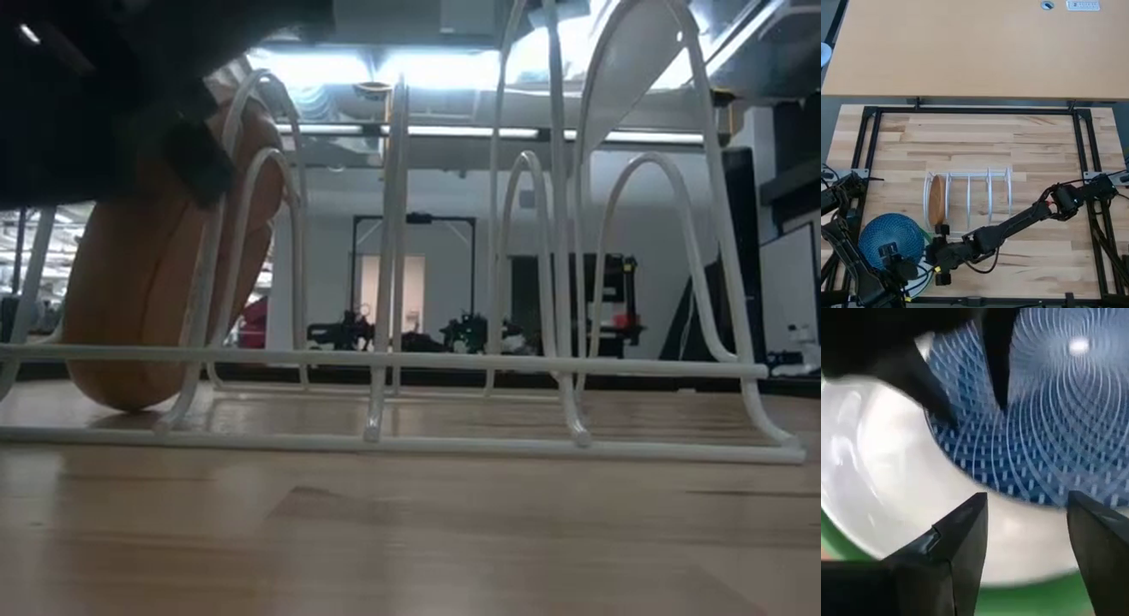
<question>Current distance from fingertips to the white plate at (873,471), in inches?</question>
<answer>5.0</answer>
